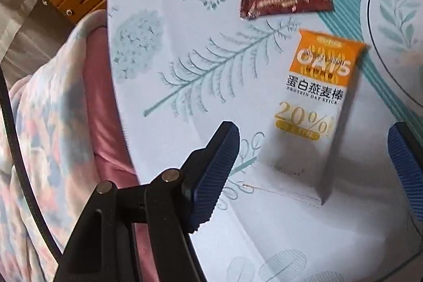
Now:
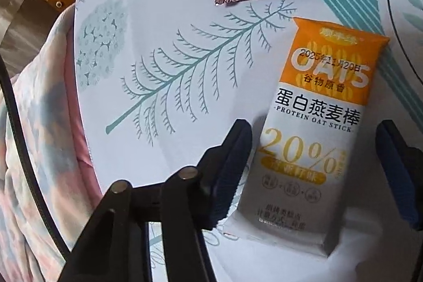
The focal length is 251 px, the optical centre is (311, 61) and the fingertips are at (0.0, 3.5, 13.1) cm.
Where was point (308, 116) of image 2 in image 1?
[308, 93]
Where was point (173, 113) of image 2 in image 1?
[206, 97]
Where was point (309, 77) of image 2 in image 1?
[309, 68]
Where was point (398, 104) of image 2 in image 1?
[373, 90]
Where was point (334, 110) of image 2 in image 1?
[326, 90]
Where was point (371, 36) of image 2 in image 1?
[353, 42]
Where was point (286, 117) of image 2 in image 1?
[293, 94]
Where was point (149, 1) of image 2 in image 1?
[183, 14]
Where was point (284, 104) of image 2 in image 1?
[292, 85]
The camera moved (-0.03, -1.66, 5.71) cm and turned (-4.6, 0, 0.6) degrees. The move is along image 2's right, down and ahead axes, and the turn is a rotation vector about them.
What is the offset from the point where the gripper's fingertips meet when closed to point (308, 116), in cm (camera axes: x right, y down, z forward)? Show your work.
Same point in image 1: (308, 93)
Lens distortion: small
Without the rotation = (308, 93) rotated by (4.6, 0, -0.6) degrees = (308, 73)
Disparity in y = 73 − 116 = -43 px
Pixels from centre = 73 − 61 = 12 px
Depth = (focal length × move down − pixels from centre × move ahead) / disparity = (251 × (-1.66) − 12 × 5.71) / (-43) = (-416.66 − 68.52) / (-43) = -485.18 / (-43) = 11.3 cm
Right of the camera = (x − centre x) × depth / focal length = (308 − 311) × 11.3 / 251 = -0.1 cm
Down from the camera = (y − centre y) × depth / focal length = (116 − 61) × 11.3 / 251 = 2.5 cm
Offset = (right, down, depth) − fingertips = (-0.1, 2.5, 11.3) − (0.0, 3.5, 13.1) = (-0.1, -1.0, -1.8) cm
Between the fingers? maybe
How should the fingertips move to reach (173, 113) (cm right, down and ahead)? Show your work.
Same point in image 1: (206, 97)
Lens distortion: too large to triangulate
Depth by eye ≈ 13.5 cm
Right of the camera ≈ -8.4 cm
Down from the camera ≈ 3.1 cm
Offset = (right, down, depth) − fingertips = (-8.4, 3.1, 13.5) − (0.0, 3.5, 13.1) = (-8.4, -0.4, 0.4) cm
Between the fingers? no
